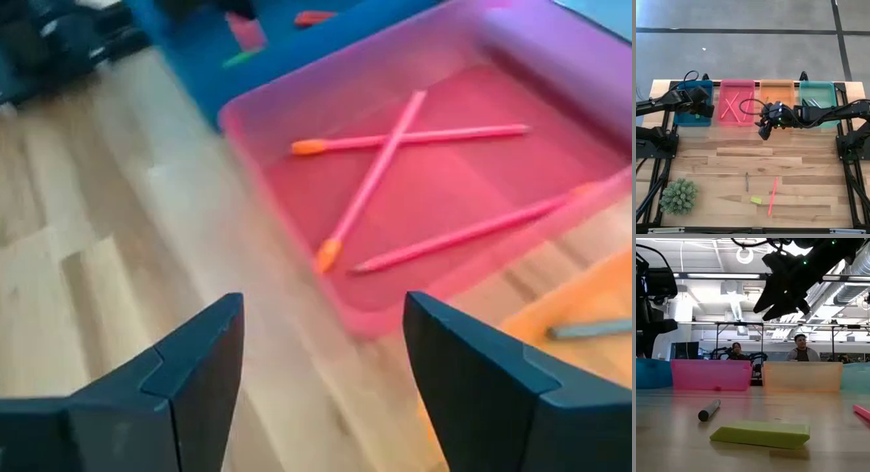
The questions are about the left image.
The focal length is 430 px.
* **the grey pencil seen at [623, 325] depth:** 258 mm.
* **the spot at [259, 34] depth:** 445 mm.
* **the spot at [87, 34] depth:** 422 mm.
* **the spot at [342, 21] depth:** 350 mm.
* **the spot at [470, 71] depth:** 392 mm.
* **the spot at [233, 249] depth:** 313 mm.
